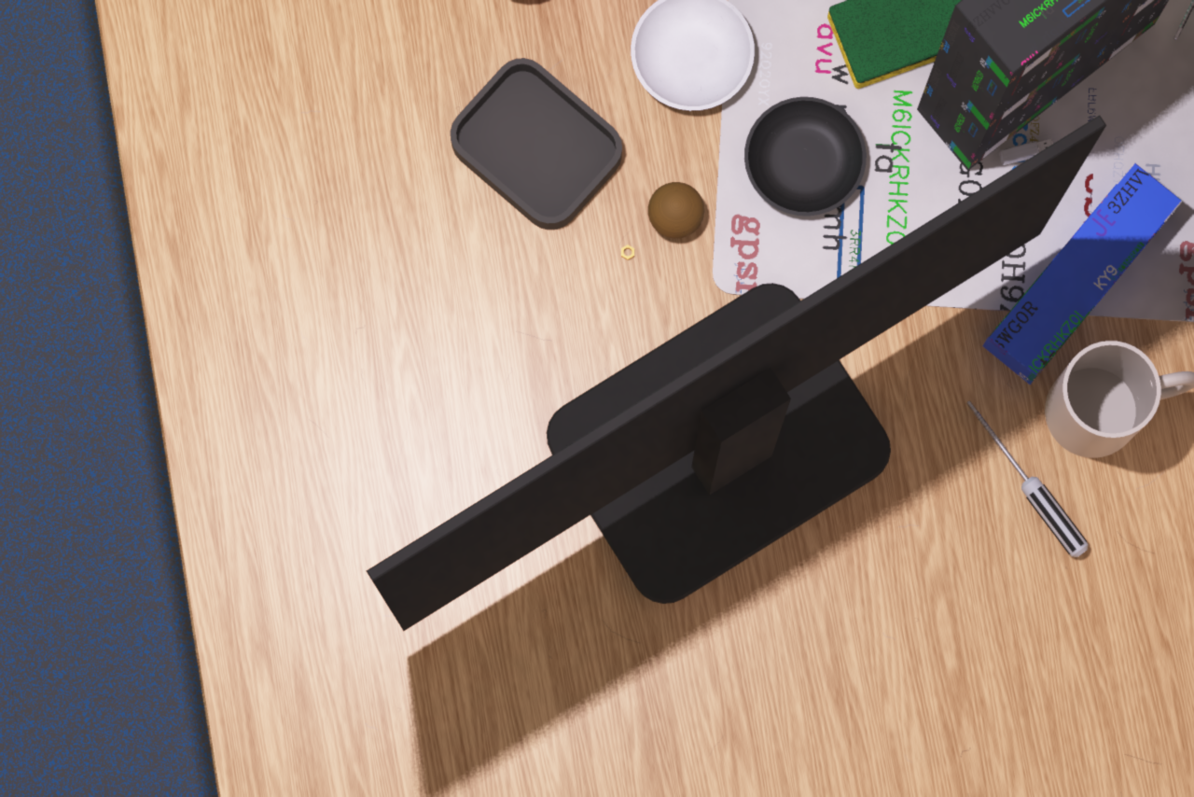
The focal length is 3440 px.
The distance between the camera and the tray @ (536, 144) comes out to 2.62 metres.
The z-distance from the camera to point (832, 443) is 2.57 metres.
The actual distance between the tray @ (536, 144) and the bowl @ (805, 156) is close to 0.20 metres.
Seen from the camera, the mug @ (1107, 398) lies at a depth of 2.58 metres.
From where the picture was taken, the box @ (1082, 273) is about 2.56 metres away.
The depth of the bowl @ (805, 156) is 2.61 metres.
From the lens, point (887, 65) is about 2.60 metres away.
